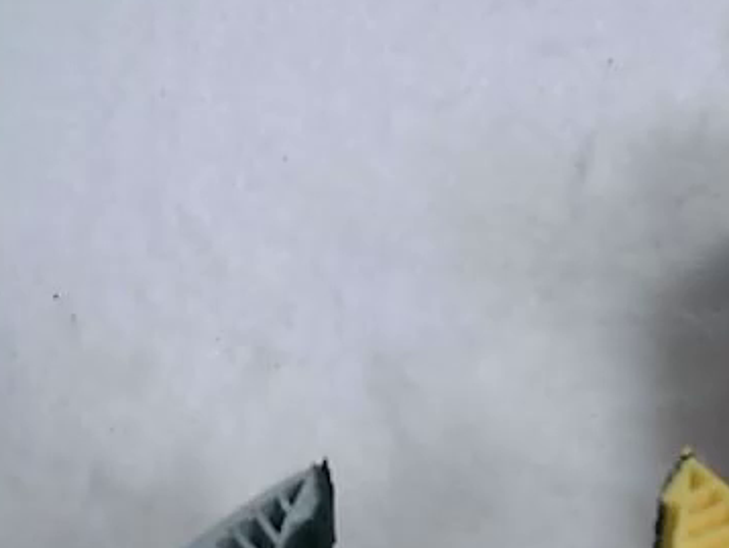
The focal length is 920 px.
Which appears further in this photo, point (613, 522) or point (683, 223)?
point (683, 223)

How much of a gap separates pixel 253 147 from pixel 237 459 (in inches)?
3.22

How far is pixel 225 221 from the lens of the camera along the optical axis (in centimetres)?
22.3

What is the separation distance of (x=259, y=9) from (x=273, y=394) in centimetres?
11.6

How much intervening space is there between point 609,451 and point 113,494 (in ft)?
0.337

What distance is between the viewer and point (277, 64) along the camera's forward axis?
24.6cm

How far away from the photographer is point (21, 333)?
0.711 feet

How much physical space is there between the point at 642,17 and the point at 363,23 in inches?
2.83

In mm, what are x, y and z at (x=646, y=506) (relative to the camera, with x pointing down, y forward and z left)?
(44, 173, -54)

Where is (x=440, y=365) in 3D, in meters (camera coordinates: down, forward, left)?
(0.020, 0.194, -0.016)

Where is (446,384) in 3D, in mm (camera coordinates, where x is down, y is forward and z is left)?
(23, 192, -17)

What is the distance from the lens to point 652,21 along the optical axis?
232 mm

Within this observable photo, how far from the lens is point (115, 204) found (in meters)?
0.231

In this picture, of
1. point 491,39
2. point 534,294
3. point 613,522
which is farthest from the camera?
point 491,39

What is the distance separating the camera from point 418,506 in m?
0.180

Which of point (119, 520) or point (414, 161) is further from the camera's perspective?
point (414, 161)

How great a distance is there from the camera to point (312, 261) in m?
0.213

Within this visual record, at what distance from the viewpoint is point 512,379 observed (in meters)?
0.190

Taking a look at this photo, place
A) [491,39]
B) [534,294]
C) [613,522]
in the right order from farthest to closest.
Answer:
[491,39] → [534,294] → [613,522]

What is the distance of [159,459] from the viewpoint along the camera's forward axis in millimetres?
195

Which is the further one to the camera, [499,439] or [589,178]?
[589,178]

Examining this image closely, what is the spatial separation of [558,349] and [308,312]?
5.6 cm
